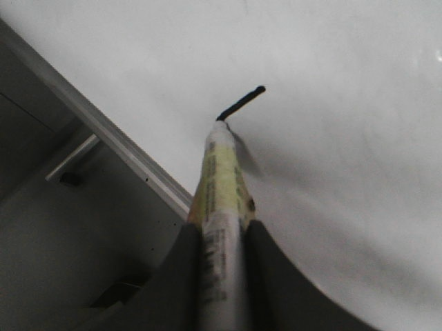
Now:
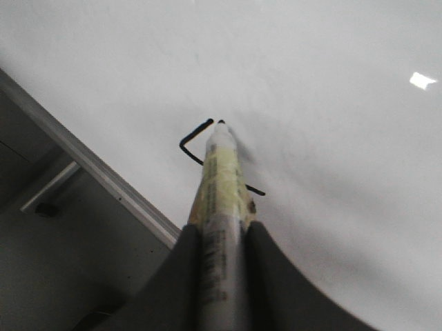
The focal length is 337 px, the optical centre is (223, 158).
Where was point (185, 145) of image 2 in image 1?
[226, 120]
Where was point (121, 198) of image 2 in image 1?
[148, 179]
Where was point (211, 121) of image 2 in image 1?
[263, 89]
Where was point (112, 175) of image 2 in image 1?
[137, 152]
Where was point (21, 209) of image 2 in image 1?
[46, 178]
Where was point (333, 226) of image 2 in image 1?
[427, 231]
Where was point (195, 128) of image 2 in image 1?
[240, 98]
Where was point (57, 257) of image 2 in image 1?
[82, 226]
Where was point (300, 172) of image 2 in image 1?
[385, 158]
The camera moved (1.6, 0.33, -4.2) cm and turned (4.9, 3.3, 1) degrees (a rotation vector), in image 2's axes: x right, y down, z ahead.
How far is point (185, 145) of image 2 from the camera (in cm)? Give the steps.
In image 1: (226, 120)
Lens distortion: small
Without the rotation = (226, 120) rotated by (-4.9, -3.3, -1) degrees = (206, 149)
Disparity in x = 206 - 185 = 21 px
Pixels from centre = 206 - 223 = -17 px
Depth = (focal length * move right - pixels from centre * move ahead) / disparity = (337 * 1.6 - (-17) * (-4.2)) / 21 = (539.2 - 71.4) / 21 = 467.8 / 21 = 22.3 cm
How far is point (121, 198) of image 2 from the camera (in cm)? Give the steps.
In image 1: (148, 179)
Lens distortion: small
Without the rotation = (148, 179) rotated by (-4.9, -3.3, -1) degrees = (127, 210)
Disparity in y = 210 - 198 = 12 px
Pixels from centre = 210 - 158 = 52 px
Depth = (focal length * move down - pixels from centre * move ahead) / disparity = (337 * 0.33 - 52 * (-4.2)) / 12 = (111.21 - (-218.4)) / 12 = 329.61 / 12 = 27.5 cm
